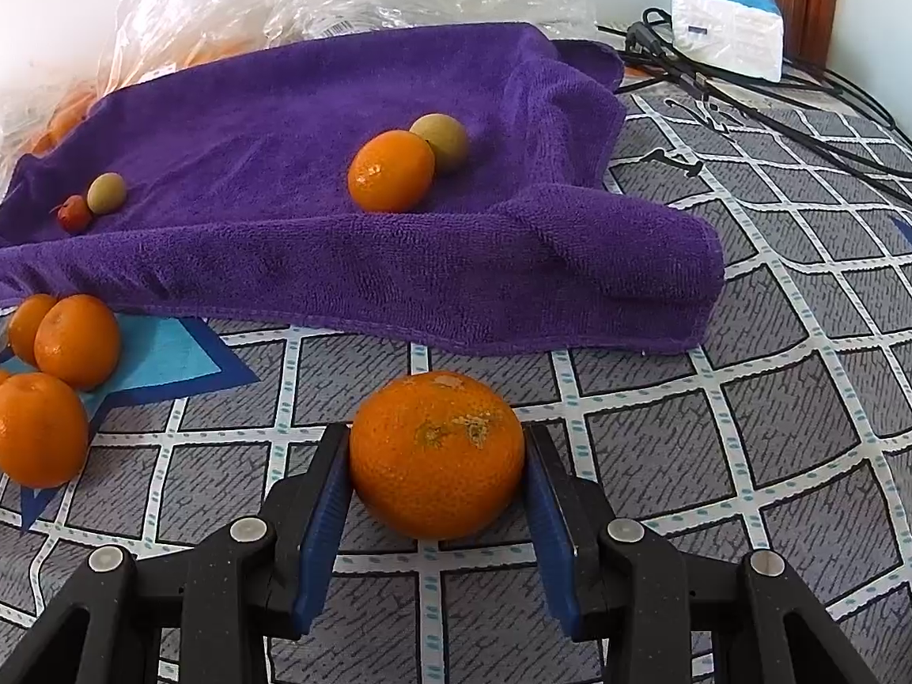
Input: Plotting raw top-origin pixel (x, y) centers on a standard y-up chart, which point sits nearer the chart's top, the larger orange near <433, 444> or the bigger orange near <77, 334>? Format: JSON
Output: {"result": "the larger orange"}
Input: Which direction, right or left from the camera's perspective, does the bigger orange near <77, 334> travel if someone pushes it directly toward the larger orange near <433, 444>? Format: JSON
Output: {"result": "right"}
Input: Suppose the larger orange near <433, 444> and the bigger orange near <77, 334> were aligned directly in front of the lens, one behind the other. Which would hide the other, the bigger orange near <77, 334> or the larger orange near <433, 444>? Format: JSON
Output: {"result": "the larger orange"}
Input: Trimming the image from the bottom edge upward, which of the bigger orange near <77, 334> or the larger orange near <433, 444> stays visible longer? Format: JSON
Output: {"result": "the bigger orange"}
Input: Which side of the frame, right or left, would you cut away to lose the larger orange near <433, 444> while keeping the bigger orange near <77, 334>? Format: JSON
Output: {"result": "right"}
